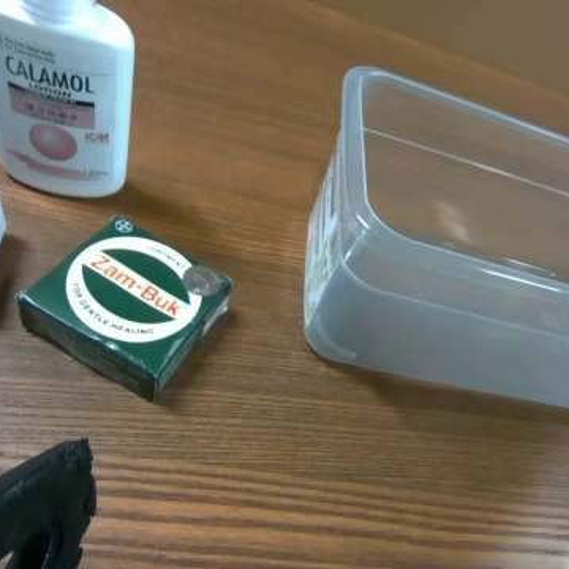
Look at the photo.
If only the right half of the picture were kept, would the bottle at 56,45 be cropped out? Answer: yes
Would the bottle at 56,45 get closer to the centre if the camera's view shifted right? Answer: no
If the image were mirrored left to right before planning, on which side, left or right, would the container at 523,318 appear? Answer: left
